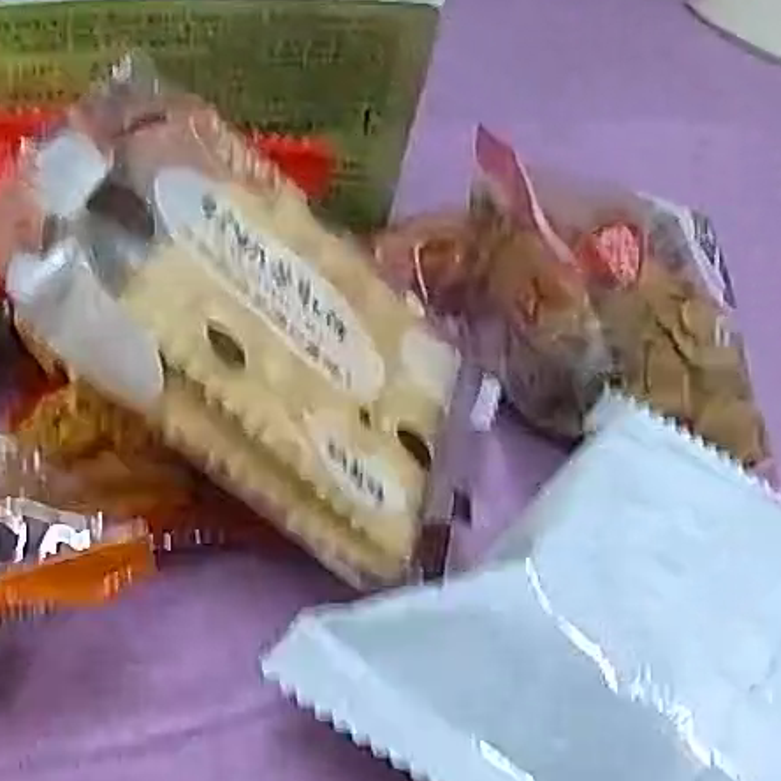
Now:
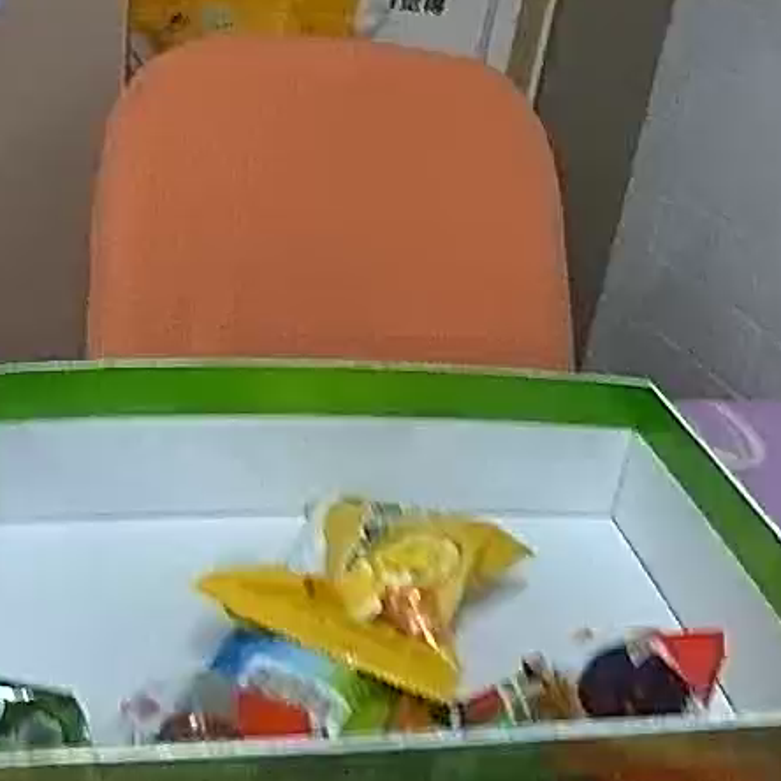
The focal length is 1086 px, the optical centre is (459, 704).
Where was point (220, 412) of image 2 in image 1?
out of view
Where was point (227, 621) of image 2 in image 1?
out of view
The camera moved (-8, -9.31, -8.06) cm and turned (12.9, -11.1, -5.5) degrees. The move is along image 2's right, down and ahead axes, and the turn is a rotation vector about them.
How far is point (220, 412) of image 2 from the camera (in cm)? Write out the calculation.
In image 1: out of view, so can't triangulate
Estimated depth ≈ 38.2 cm
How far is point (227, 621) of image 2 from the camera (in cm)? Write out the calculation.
In image 1: out of view, so can't triangulate
Estimated depth ≈ 36.4 cm
